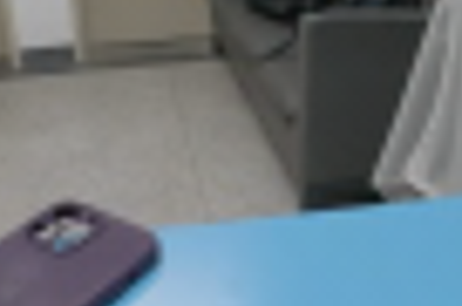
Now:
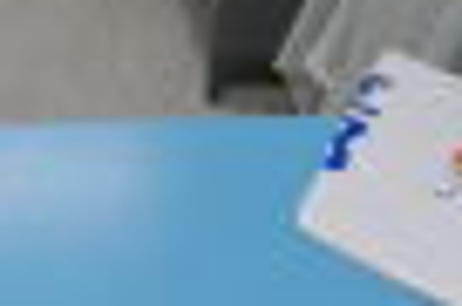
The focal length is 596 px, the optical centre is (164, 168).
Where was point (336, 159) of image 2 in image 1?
out of view
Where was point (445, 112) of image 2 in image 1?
out of view
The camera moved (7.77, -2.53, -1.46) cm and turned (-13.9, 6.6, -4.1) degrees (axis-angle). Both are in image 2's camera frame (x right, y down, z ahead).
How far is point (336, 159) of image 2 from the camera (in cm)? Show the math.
In image 1: out of view, so can't triangulate
Depth by eye ≈ 35.9 cm
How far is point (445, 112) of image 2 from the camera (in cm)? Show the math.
In image 1: out of view, so can't triangulate
Depth by eye ≈ 40.4 cm
